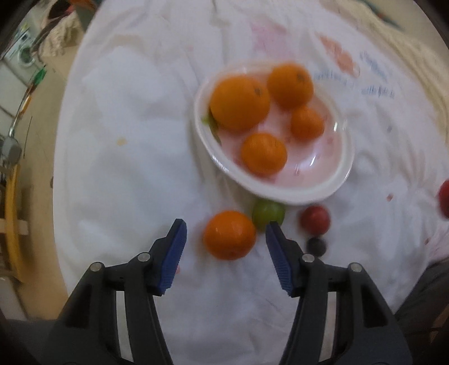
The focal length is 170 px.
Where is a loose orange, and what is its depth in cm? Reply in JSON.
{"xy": [229, 235], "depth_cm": 12.1}
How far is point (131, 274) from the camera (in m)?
0.060
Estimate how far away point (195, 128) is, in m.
0.171
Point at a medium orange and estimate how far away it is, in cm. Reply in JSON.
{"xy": [264, 157], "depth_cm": 14.9}
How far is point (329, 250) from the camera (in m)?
0.156
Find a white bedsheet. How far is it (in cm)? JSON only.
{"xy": [126, 157], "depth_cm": 13.9}
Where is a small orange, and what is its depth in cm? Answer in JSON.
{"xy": [306, 123], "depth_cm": 16.7}
